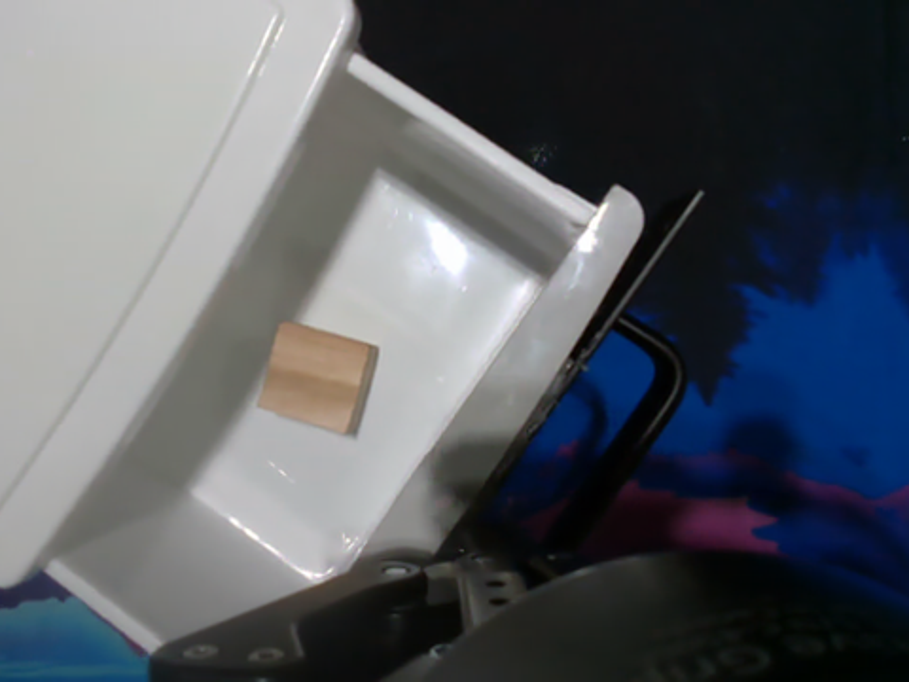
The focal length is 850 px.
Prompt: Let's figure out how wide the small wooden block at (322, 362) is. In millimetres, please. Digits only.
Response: 32

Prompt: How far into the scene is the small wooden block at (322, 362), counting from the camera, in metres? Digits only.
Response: 0.269

